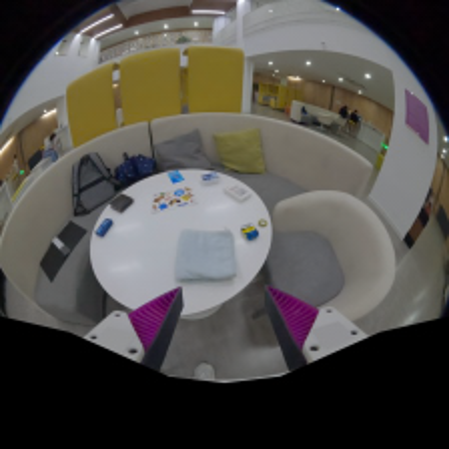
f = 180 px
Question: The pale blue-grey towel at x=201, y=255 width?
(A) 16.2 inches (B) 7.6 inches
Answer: (B)

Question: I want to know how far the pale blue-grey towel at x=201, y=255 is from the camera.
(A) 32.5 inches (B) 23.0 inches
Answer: (B)

